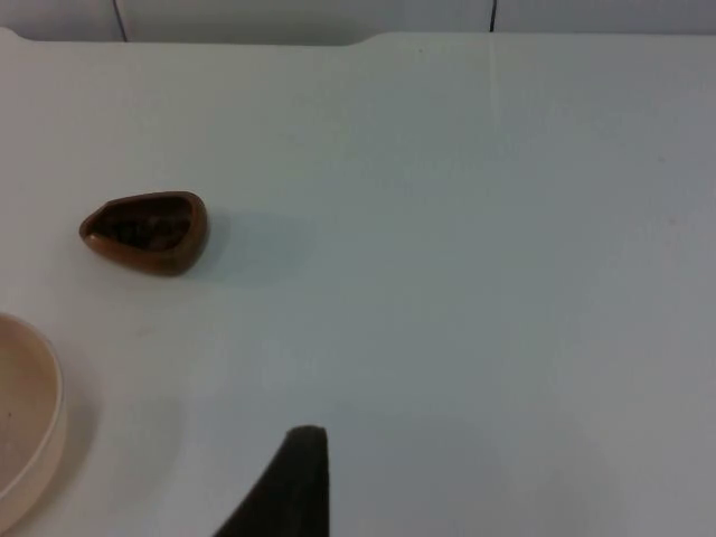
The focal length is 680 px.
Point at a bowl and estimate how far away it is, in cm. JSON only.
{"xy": [22, 420], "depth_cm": 43.4}
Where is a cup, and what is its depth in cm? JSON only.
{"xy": [145, 231], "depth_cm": 53.6}
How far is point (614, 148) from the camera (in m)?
0.597
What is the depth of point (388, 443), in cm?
42.2
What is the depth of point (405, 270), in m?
0.513
